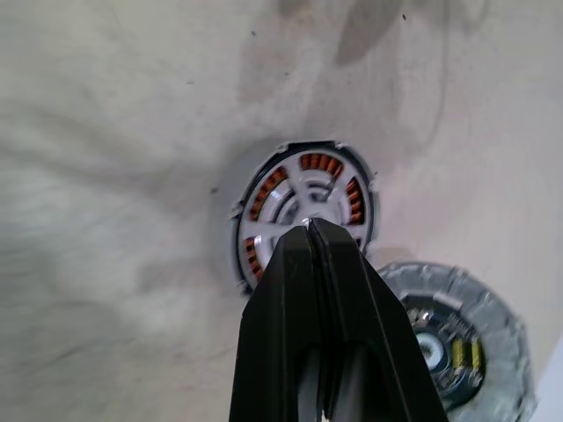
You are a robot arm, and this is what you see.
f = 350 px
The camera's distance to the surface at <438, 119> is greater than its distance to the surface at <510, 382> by 134 millimetres.
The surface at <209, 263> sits 168 millimetres from the camera.
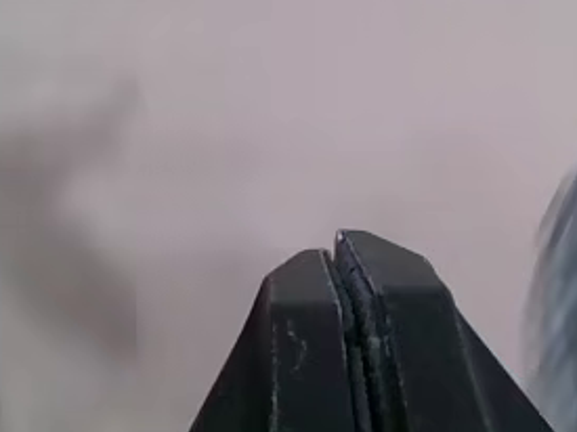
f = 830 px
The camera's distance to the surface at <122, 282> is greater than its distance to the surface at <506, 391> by 164 millimetres.
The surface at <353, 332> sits 75 millimetres from the camera.
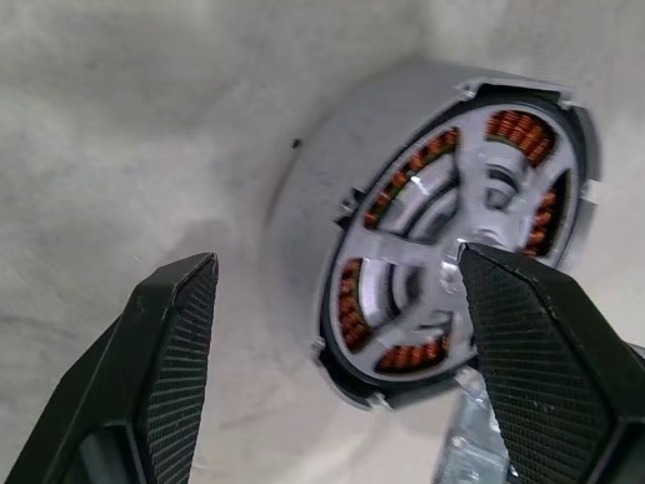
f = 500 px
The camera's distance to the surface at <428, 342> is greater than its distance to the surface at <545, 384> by 63 millimetres.
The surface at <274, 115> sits 112 millimetres from the camera.
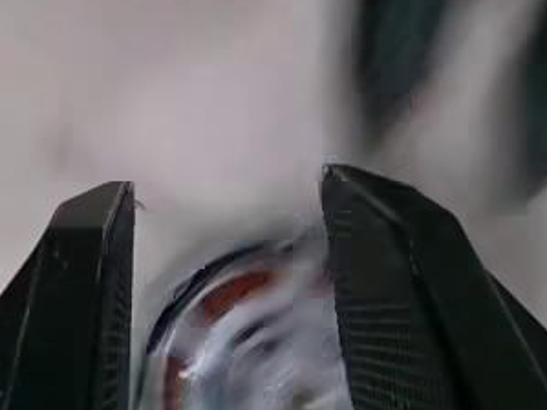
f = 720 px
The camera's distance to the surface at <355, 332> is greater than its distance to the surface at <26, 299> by 23 millimetres.
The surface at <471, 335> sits 68 millimetres from the camera.
